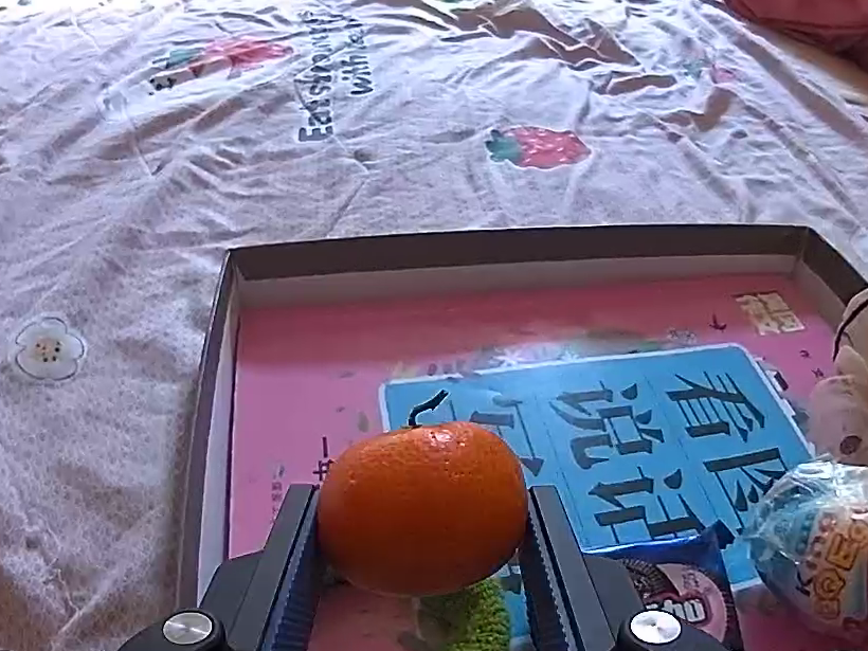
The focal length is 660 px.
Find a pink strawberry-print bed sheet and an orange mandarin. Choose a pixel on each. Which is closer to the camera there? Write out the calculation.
Pink strawberry-print bed sheet: pixel (17, 202), depth ≈ 32.7 cm
Orange mandarin: pixel (425, 506), depth ≈ 10.1 cm
Depths: 10.1 < 32.7
Closer: orange mandarin
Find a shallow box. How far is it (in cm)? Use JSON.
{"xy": [514, 245], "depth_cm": 30.1}
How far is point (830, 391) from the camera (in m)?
0.218
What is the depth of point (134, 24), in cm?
54.7
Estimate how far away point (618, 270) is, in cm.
31.3
